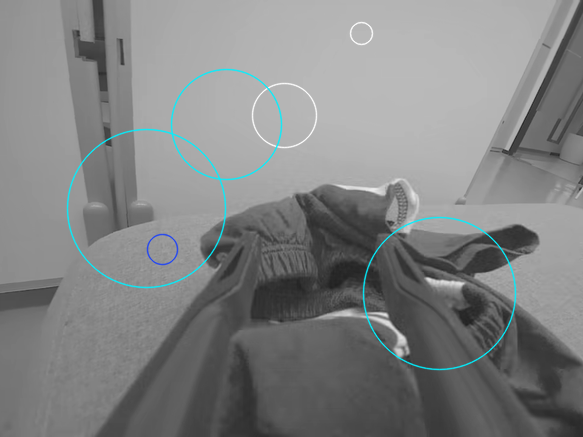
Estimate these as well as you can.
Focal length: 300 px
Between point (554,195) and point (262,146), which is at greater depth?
Point (554,195)
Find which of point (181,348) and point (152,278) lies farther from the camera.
Point (152,278)
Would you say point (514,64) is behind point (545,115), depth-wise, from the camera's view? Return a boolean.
False
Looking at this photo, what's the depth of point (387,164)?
Around 75.5 cm
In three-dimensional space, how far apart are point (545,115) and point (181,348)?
Around 495.0 cm
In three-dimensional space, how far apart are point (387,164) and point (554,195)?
Around 269.6 cm
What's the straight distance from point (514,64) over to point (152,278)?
Around 99.4 cm
